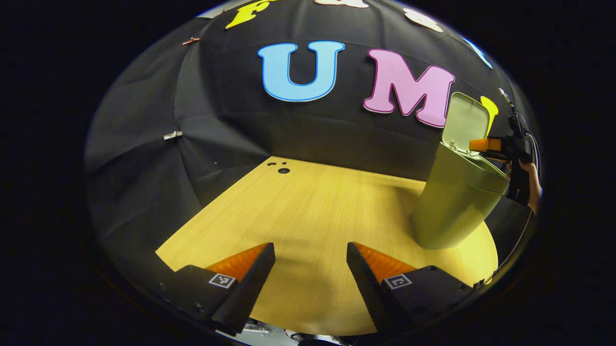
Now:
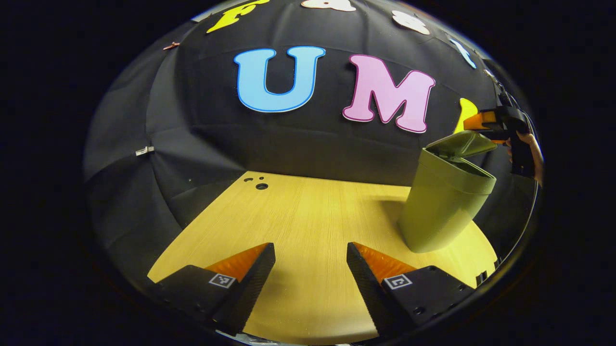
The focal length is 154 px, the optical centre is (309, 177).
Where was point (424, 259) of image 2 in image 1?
[430, 256]
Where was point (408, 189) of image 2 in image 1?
[424, 183]
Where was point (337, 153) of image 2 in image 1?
[357, 143]
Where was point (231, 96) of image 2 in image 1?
[256, 86]
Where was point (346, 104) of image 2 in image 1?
[366, 95]
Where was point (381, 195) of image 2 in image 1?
[398, 187]
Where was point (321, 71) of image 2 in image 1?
[341, 64]
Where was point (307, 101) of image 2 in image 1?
[329, 92]
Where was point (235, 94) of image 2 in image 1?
[260, 85]
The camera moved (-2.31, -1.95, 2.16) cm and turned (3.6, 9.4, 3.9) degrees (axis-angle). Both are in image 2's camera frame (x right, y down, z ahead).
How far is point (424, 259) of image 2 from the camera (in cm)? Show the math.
Same point in image 1: (430, 256)
Lens distortion: too large to triangulate
Depth by eye ≈ 29.9 cm
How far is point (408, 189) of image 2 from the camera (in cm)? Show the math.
Same point in image 1: (424, 183)
Lens distortion: too large to triangulate
Depth by eye ≈ 67.6 cm
